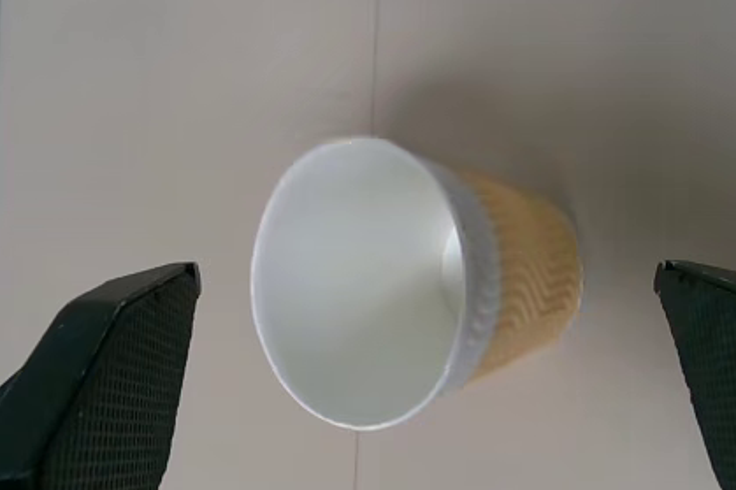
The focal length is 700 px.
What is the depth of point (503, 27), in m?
0.234
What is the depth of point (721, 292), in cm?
8.9
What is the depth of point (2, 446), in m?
0.059
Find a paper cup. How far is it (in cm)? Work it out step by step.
Pixel: (408, 273)
Endpoints: (255, 244), (539, 347)
Apparent size = √((539 - 255)² + (347 - 244)²) = 302 px
Actual size ≈ 8.7 cm
Depth = focal length × actual size / apparent size = 700 × 8.7 / 302 = 20.2 cm
